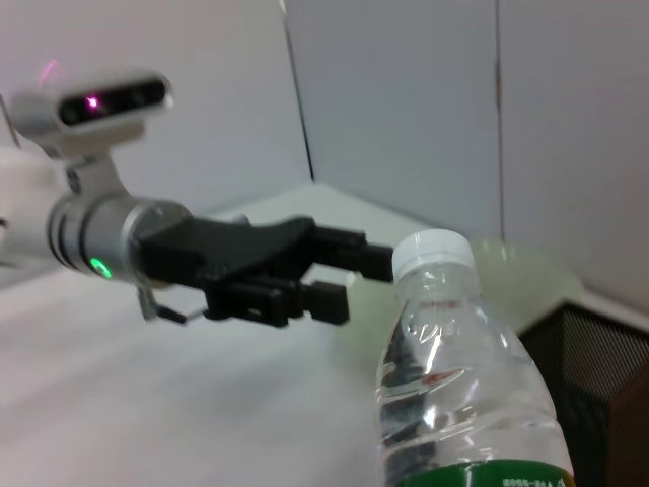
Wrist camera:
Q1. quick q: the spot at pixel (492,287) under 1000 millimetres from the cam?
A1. yep

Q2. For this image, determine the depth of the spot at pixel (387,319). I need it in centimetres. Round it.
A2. 59 centimetres

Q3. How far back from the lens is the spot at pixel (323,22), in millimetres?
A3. 831 millimetres

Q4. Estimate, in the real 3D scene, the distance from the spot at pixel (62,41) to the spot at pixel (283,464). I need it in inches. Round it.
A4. 24 inches

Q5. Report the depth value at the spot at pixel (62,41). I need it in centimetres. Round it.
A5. 78 centimetres

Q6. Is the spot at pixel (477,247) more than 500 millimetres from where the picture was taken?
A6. yep

